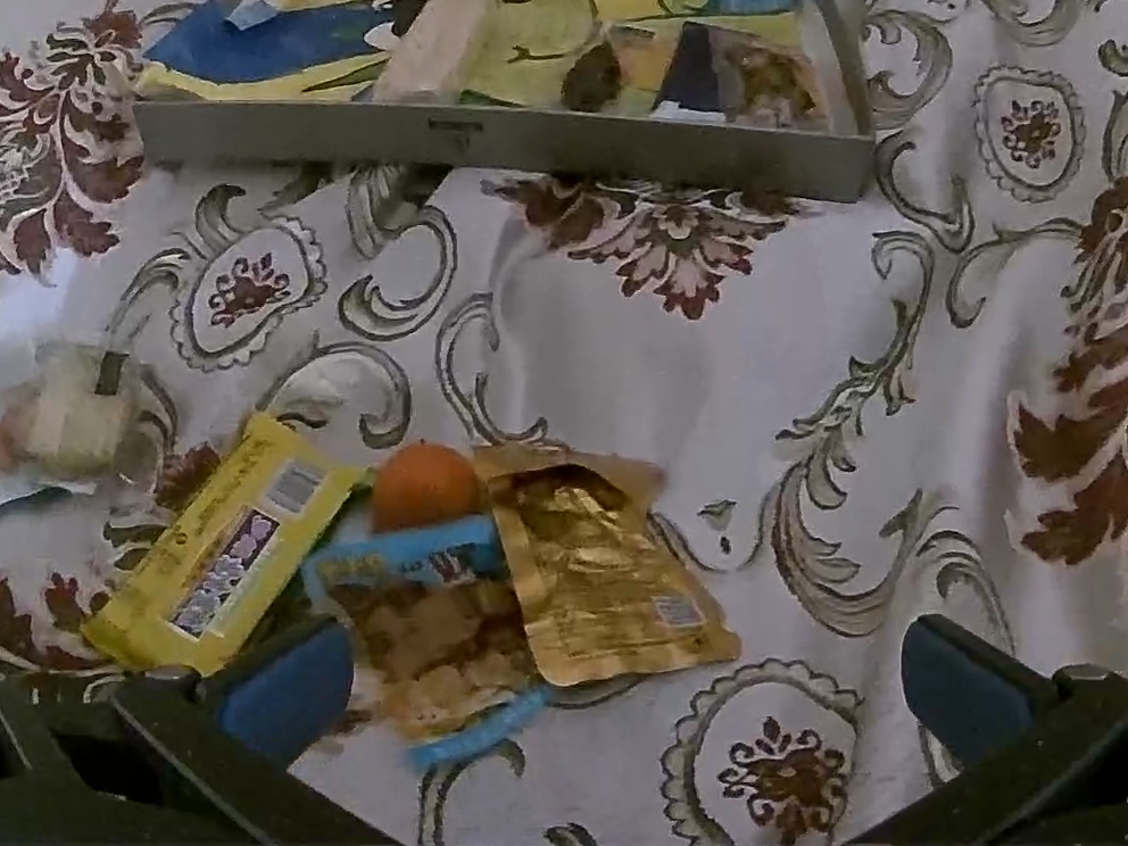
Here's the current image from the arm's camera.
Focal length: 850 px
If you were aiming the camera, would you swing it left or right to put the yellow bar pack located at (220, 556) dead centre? Left.
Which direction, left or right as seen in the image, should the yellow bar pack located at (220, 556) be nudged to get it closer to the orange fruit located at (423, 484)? Right.
